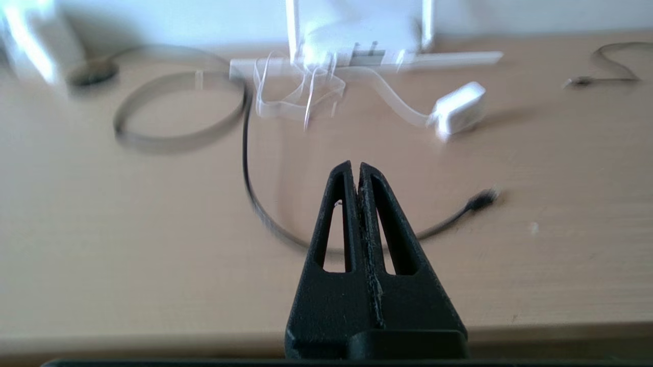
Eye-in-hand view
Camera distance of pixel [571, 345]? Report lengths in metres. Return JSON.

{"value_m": 0.278}

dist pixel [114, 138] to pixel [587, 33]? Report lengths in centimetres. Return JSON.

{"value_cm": 82.8}

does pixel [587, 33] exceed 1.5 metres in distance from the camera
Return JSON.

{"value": false}

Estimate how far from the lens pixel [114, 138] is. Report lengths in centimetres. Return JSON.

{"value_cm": 43.6}

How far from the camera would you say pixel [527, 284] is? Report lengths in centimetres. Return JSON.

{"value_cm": 29.9}

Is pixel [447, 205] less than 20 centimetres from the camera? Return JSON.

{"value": false}

